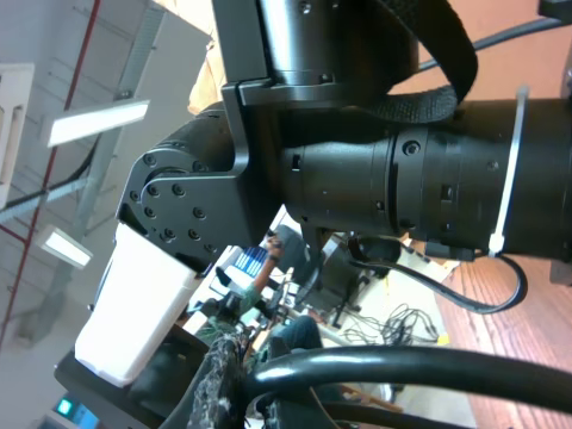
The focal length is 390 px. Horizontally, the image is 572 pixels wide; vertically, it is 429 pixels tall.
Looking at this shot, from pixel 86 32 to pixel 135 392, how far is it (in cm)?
343.8

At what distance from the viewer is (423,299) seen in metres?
2.760

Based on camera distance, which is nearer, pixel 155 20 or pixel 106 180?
pixel 155 20

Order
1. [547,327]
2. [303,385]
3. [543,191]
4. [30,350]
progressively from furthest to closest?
[30,350] → [547,327] → [543,191] → [303,385]

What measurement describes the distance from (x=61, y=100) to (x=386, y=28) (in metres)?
3.664

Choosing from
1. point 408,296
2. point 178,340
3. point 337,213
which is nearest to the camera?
point 337,213

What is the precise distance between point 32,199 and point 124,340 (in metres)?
3.780

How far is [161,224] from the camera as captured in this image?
188mm

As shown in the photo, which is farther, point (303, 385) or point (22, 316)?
point (22, 316)

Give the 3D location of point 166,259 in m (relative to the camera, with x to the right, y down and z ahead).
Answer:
(-0.066, 0.025, 0.209)

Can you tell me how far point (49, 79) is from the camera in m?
2.928

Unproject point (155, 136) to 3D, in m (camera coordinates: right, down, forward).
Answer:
(-1.307, -0.780, 3.786)

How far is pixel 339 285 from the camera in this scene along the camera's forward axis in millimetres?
3830

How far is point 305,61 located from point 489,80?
0.732 metres

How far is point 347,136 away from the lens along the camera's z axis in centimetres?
15.4

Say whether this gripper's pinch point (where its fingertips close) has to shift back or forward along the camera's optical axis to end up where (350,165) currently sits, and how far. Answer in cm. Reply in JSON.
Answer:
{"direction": "forward", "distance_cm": 5.7}

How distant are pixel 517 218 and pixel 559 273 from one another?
0.043m

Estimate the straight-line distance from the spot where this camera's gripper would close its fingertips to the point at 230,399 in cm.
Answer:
3.2

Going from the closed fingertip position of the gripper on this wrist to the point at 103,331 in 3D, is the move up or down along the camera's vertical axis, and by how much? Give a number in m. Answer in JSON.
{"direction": "down", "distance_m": 0.055}

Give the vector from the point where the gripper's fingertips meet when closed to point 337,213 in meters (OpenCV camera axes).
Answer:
(0.027, -0.035, 0.067)

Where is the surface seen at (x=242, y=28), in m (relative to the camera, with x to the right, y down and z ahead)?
(-0.016, -0.068, 0.140)

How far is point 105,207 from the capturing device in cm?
406.8

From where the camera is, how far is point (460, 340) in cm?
69.3

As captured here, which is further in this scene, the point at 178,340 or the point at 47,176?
the point at 47,176

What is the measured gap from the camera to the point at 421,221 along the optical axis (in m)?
0.145

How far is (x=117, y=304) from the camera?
25.9 centimetres

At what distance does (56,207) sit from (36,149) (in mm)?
746
